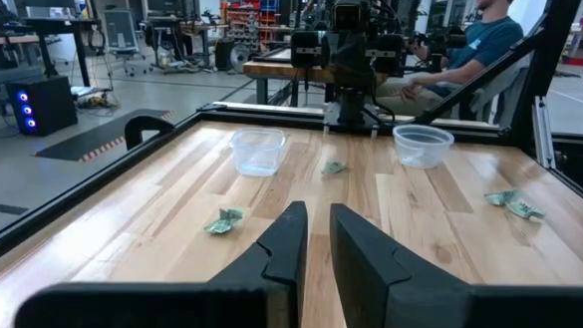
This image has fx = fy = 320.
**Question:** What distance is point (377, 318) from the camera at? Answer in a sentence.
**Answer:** It's about 6.5 centimeters away.

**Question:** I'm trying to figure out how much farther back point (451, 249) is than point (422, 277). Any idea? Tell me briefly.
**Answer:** Roughly 31.9 centimeters.

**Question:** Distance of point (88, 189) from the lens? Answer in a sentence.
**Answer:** It's about 46.8 centimeters away.

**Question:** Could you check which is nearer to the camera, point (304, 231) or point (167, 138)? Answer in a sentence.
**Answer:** The closer one is point (304, 231).

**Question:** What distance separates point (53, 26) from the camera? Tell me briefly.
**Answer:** Looks like 318.2 centimeters.

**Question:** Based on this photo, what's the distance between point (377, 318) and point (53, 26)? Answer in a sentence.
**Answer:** I'd say 417.2 centimeters.

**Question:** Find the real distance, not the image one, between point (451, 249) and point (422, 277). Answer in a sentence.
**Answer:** I get 36.9 centimeters.

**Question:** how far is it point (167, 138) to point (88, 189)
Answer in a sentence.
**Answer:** It comes to 22.1 centimeters.

